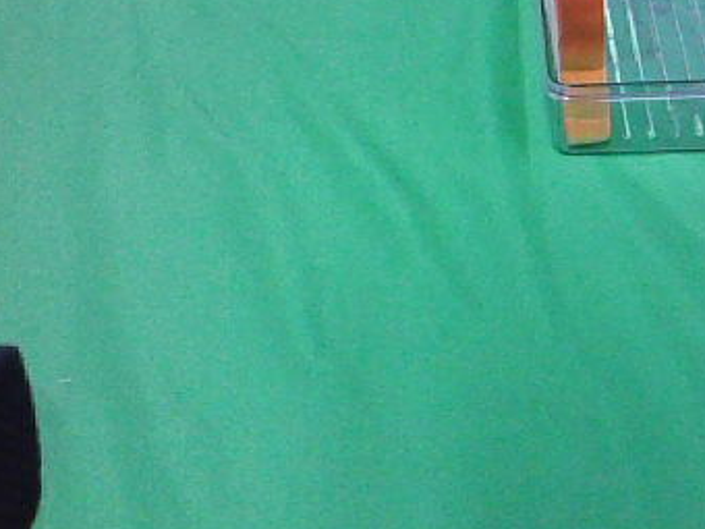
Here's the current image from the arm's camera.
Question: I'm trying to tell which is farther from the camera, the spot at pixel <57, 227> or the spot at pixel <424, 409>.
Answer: The spot at pixel <57, 227>.

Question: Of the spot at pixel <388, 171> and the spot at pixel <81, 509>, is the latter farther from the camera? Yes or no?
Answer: No.

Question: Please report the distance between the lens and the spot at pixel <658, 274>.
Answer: ~409 millimetres.

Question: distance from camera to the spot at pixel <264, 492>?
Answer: ~379 millimetres.

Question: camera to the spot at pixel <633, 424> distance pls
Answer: ~377 millimetres.

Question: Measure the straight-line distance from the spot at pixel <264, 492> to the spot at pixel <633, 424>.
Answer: ~135 millimetres.

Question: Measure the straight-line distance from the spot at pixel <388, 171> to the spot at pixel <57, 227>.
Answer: ~143 millimetres.

